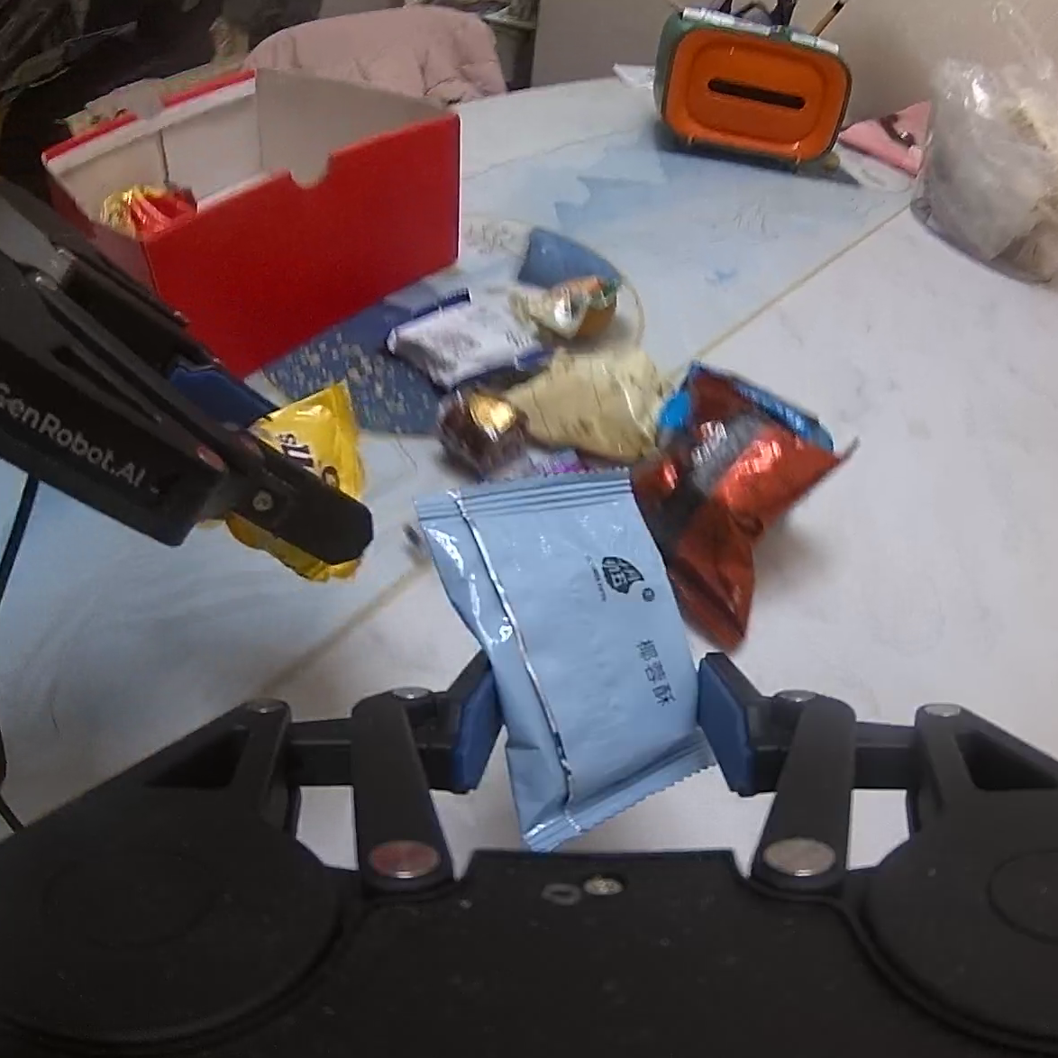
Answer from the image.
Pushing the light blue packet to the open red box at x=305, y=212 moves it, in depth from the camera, farther
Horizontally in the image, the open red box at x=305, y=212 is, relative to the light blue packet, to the left.
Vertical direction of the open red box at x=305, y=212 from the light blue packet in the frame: up
